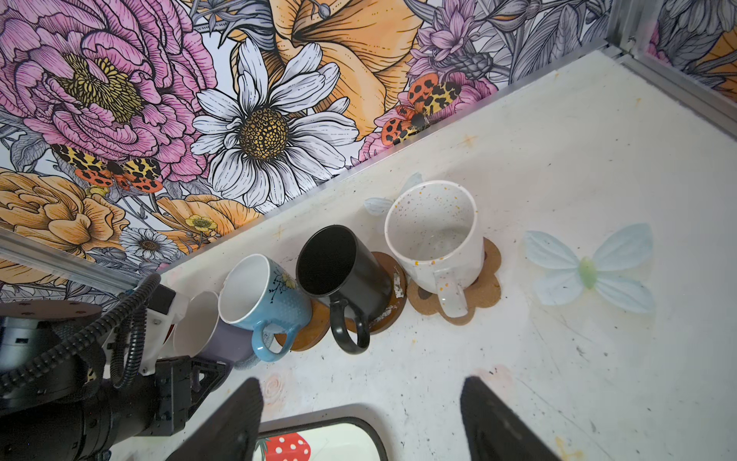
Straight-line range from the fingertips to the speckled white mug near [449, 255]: 0.15 meters.
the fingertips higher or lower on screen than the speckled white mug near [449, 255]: Lower.
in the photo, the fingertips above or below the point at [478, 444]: Above.
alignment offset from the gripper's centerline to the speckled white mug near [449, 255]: Right: 0.08 meters, down: 0.02 meters.
